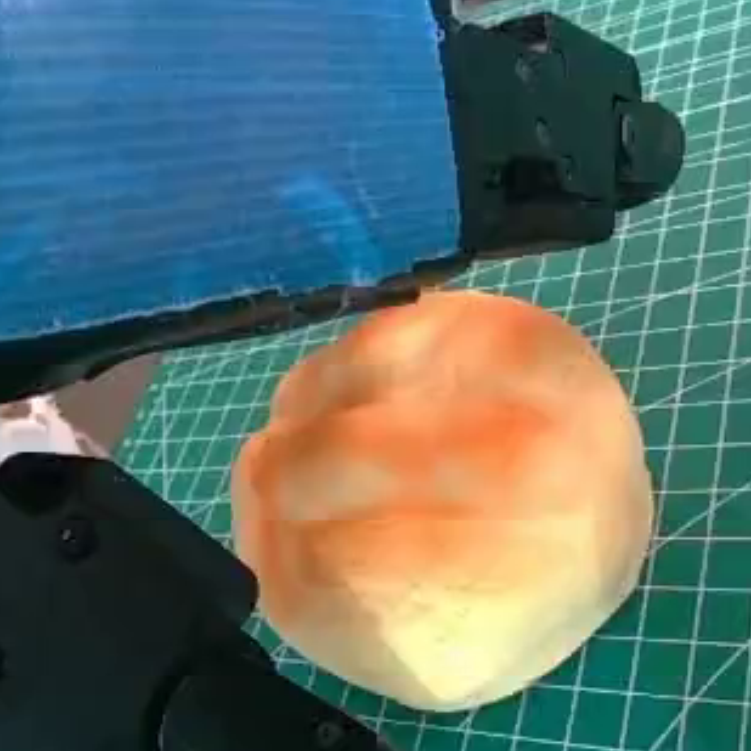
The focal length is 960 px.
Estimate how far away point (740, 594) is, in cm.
16.0
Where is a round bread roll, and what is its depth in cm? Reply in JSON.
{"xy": [441, 492], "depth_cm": 14.6}
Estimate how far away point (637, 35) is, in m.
0.260
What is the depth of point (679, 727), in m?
0.153
